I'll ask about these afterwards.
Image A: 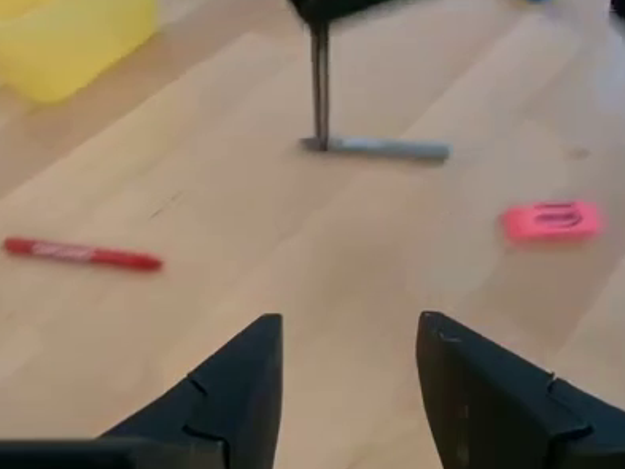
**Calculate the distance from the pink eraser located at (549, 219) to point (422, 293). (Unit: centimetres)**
Roughly 8.8 centimetres in a straight line.

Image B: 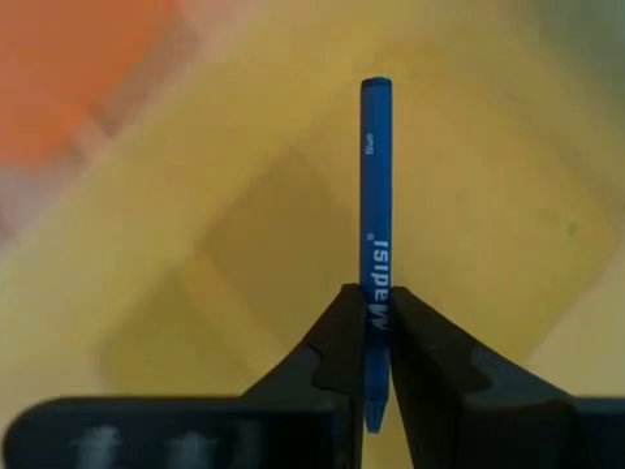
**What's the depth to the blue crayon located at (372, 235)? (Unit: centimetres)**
It's about 9.6 centimetres away.

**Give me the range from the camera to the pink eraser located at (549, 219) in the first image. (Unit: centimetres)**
About 29.3 centimetres from the camera.

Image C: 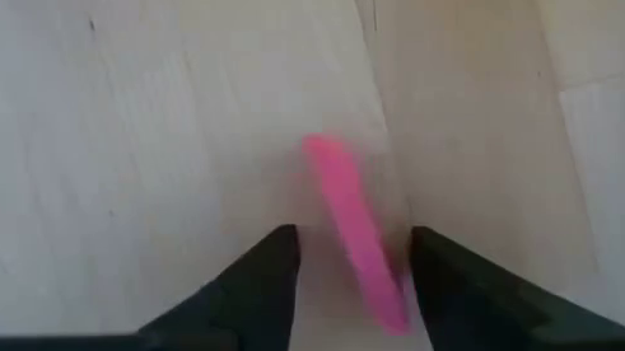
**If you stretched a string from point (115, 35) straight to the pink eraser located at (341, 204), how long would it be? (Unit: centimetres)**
Roughly 6.5 centimetres.

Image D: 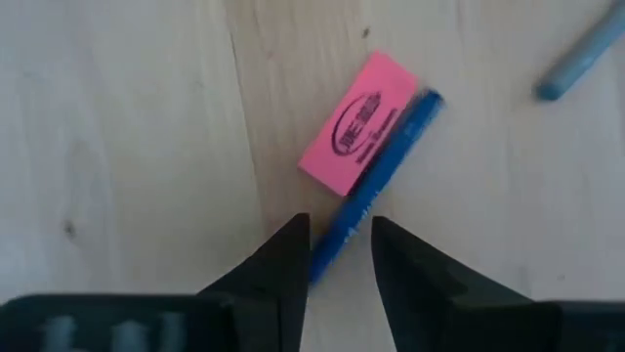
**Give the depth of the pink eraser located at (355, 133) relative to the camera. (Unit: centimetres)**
Around 10.6 centimetres.

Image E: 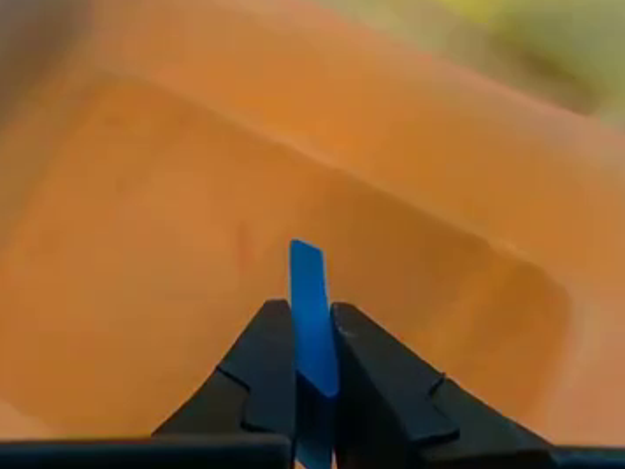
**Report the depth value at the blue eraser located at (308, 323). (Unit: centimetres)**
Roughly 9.4 centimetres from the viewpoint.

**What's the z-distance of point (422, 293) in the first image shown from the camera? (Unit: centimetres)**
Looks like 27.1 centimetres.

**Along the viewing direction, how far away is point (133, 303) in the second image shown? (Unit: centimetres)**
Roughly 13.9 centimetres.

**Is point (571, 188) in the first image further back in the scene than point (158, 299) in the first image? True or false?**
True.

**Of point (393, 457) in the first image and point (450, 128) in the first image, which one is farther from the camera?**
point (450, 128) in the first image

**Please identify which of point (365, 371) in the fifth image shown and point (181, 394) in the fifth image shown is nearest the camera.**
Closer: point (365, 371) in the fifth image shown

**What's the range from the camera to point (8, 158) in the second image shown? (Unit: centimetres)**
Around 14.2 centimetres.

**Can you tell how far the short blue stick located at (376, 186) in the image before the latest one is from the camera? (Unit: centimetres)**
Roughly 10.6 centimetres.

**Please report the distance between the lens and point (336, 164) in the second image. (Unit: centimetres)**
Approximately 13.9 centimetres.

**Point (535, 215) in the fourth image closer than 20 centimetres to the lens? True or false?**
True.

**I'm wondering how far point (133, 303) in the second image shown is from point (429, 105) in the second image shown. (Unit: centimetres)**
Estimated: 11.7 centimetres.

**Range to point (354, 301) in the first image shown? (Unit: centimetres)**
The depth is 26.7 centimetres.

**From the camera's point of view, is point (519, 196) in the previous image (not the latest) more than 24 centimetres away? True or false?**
False.

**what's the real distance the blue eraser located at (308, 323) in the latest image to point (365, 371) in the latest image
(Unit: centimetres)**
Approximately 2.0 centimetres.

